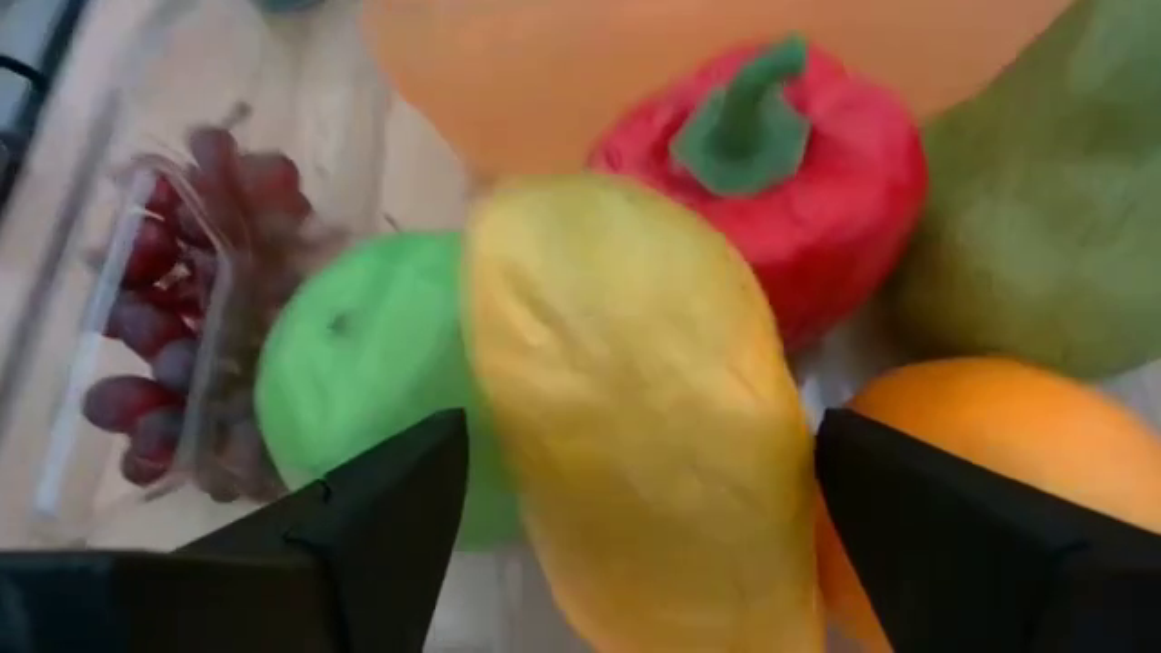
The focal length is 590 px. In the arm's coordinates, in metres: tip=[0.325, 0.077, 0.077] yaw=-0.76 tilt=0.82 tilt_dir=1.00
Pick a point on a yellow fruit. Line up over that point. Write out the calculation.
Yellow fruit: pixel (634, 399)
Going straight down, the gripper lands at: (641, 429)
Error right in the picture ≈ 0.001 m
Error up in the picture ≈ -0.001 m
Picture right, in the arm's axes = (cos(yaw), sin(yaw)) = (cos(-0.76), sin(-0.76)) = (0.725, -0.689)
Picture up, in the arm's axes = (-sin(yaw), cos(yaw)) = (0.689, 0.725)
Move = error right × picture right + error up × picture up = 0.001 × (0.725, -0.689) + (-0.001) × (0.689, 0.725) = (0.000, -0.001) m
Goal = tip + move = (0.325, 0.077) + (0.000, -0.001) = (0.325, 0.076) m
Length of the move = √(0.000² + (-0.001)²) = 0.001 m
Lined up already (within 0.02 m)? 0.001 < 0.02, so yes
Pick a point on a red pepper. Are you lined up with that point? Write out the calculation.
Red pepper: pixel (780, 155)
Going straight down, the gripper lands at: (641, 429)
Error right in the picture ≈ 0.034 m
Error up in the picture ≈ 0.064 m
Picture right, in the arm's axes = (cos(yaw), sin(yaw)) = (cos(-0.76), sin(-0.76)) = (0.725, -0.689)
Picture up, in the arm's axes = (-sin(yaw), cos(yaw)) = (0.689, 0.725)
Move = error right × picture right + error up × picture up = 0.034 × (0.725, -0.689) + 0.064 × (0.689, 0.725) = (0.069, 0.023) m
Goal = tip + move = (0.325, 0.077) + (0.069, 0.023) = (0.394, 0.100) m
Length of the move = √(0.069² + 0.023²) = 0.073 m
Lined up (within 0.02 m)? 0.073 ≥ 0.02, so no
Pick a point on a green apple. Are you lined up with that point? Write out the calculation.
Green apple: pixel (363, 380)
Going straight down, the gripper lands at: (641, 429)
Error right in the picture ≈ -0.051 m
Error up in the picture ≈ 0.009 m
Picture right, in the arm's axes = (cos(yaw), sin(yaw)) = (cos(-0.76), sin(-0.76)) = (0.725, -0.689)
Picture up, in the arm's axes = (-sin(yaw), cos(yaw)) = (0.689, 0.725)
Move = error right × picture right + error up × picture up = -0.051 × (0.725, -0.689) + 0.009 × (0.689, 0.725) = (-0.031, 0.042) m
Goal = tip + move = (0.325, 0.077) + (-0.031, 0.042) = (0.294, 0.119) m
Length of the move = √((-0.031)² + 0.042²) = 0.052 m
Lined up (within 0.02 m)? 0.052 ≥ 0.02, so no
